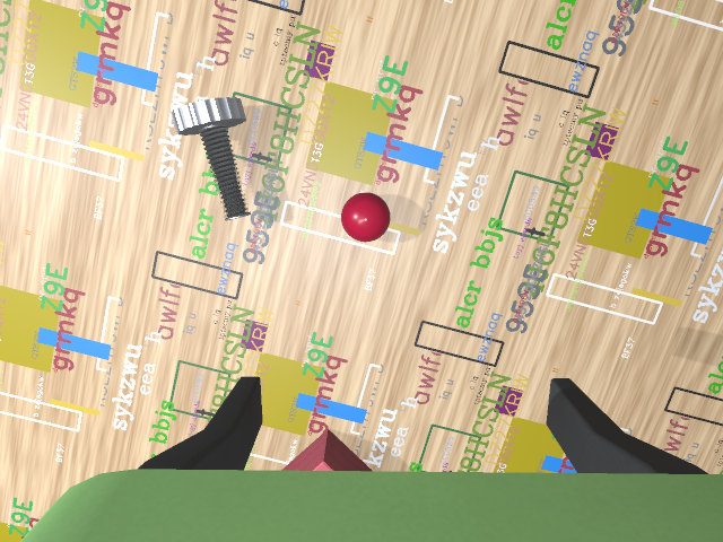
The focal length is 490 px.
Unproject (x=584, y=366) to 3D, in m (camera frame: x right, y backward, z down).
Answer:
(0.146, -0.319, 0.062)

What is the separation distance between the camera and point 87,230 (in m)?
0.303

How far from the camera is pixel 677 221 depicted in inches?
11.78

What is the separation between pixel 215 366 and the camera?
1.052ft

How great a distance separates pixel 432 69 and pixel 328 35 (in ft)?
0.206

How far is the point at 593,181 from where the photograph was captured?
11.60 inches

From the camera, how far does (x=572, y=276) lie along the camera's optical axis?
306mm

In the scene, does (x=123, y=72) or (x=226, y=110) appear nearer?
(x=226, y=110)

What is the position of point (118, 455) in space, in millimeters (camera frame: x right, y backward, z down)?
(-167, -334, 127)

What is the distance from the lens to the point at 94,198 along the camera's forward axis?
299 millimetres

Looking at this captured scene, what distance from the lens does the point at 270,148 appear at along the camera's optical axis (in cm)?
29.2

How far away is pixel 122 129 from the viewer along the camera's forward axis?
291 millimetres

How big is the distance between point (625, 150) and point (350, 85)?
16.8 cm

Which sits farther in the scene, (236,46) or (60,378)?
(60,378)

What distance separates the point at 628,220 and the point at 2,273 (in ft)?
1.289

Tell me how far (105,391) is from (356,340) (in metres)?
0.171
